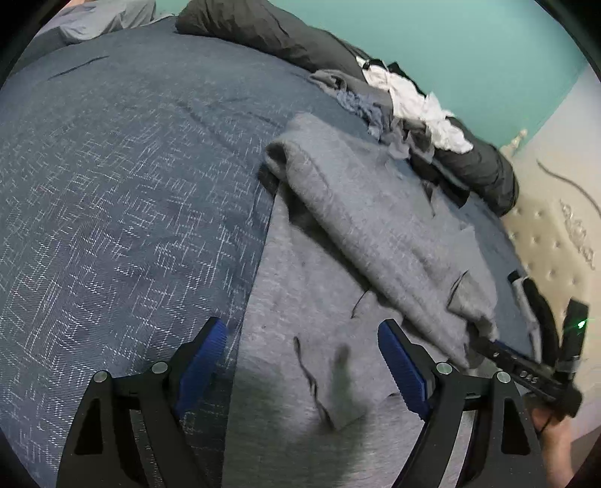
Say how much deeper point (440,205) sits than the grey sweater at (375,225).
Depth-wise, point (440,205) exceeds the grey sweater at (375,225) by 21.3 cm.
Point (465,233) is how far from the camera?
Point (465,233) sits 40.9 cm from the camera.
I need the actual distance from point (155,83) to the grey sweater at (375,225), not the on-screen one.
The straight-line distance between point (155,83) and the grey sweater at (375,225) is 36.7 cm.
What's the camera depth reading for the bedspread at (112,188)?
The bedspread at (112,188) lies at roughly 12.6 cm from the camera.
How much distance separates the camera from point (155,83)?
Relative to the camera, point (155,83) sits at a depth of 22.1 cm.
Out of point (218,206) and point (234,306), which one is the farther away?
Of the pair point (218,206) and point (234,306), the one farther out is point (218,206).
